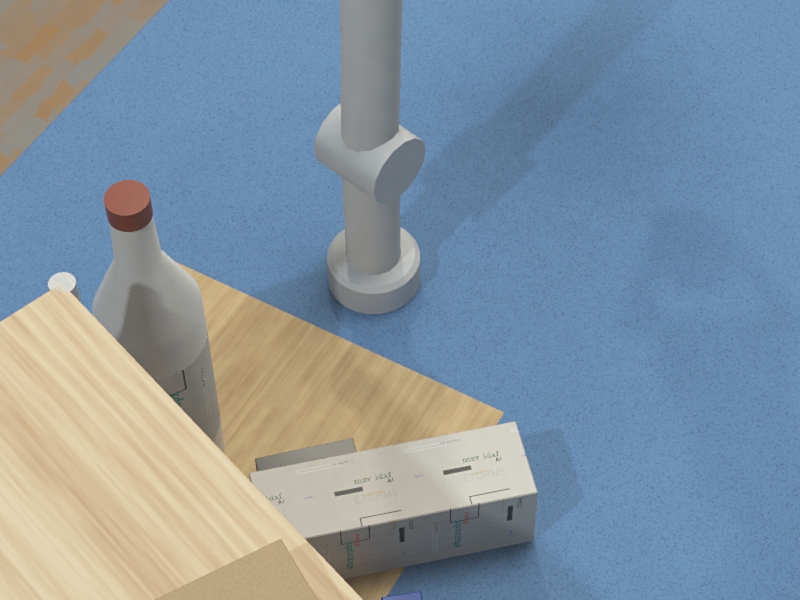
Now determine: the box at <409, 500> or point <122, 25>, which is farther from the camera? point <122, 25>
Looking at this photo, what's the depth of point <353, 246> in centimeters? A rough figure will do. 155 centimetres
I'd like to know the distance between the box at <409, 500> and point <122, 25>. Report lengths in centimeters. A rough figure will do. 167 centimetres
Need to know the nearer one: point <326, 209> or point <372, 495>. point <372, 495>
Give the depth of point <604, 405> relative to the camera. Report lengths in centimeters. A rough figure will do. 153 centimetres
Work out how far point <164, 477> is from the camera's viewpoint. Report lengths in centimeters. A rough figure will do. 114 centimetres
